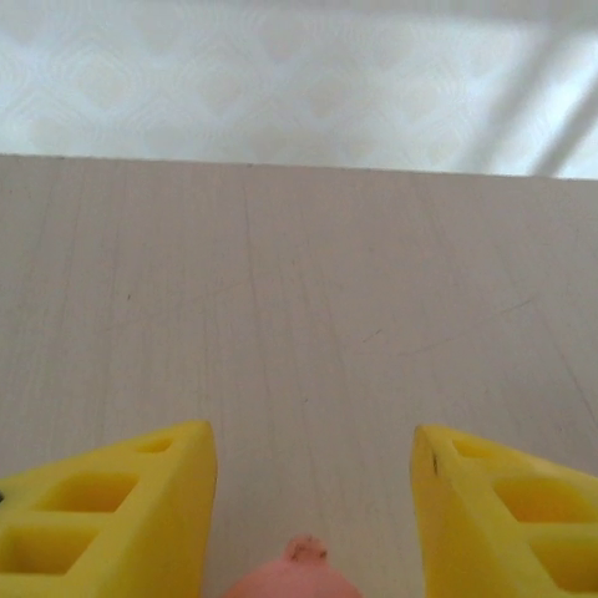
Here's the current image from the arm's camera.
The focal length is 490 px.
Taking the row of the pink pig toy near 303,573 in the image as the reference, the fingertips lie above it.
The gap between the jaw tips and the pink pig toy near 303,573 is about 2.5 centimetres.
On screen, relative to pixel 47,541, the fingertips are higher.
